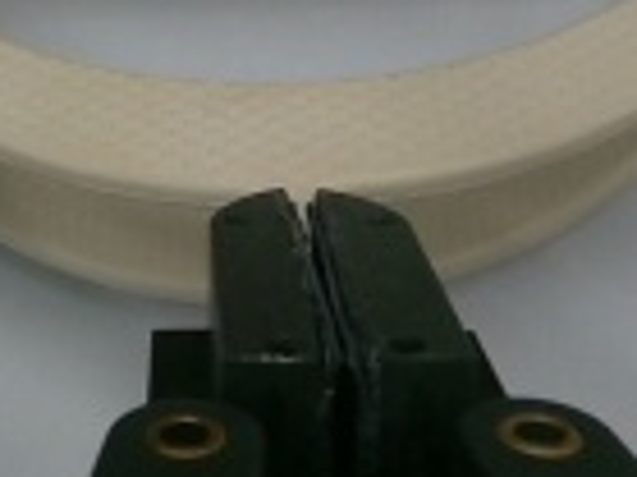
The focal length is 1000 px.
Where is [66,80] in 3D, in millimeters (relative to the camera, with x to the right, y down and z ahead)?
(-28, -17, 106)

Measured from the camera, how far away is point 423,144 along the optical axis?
0.103 meters

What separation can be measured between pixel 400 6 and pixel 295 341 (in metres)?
0.105

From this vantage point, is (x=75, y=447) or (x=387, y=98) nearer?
(x=387, y=98)

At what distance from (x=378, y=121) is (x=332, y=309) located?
1.09 inches

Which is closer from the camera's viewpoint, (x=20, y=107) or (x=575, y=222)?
(x=20, y=107)

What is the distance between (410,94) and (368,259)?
0.026m

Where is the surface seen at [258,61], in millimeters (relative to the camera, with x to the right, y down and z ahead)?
(-10, -29, 163)

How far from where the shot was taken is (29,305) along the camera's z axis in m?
0.140

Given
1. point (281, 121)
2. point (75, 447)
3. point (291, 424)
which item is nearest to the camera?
point (291, 424)

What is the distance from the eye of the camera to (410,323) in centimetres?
7.8

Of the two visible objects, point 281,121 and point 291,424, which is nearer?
point 291,424

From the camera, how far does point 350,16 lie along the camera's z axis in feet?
0.550

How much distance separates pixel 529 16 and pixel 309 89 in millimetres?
74

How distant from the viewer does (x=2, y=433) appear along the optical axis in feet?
0.432

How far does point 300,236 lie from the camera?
0.306 ft

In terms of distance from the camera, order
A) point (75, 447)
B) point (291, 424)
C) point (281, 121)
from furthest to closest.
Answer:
point (75, 447) > point (281, 121) > point (291, 424)

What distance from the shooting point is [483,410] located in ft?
0.239

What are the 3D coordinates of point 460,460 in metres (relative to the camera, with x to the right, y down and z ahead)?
(0.010, 0.015, 0.070)

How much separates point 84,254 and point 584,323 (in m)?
0.069

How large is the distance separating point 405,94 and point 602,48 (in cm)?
2.4

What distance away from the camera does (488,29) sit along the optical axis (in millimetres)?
166

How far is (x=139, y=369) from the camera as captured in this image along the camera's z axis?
132mm
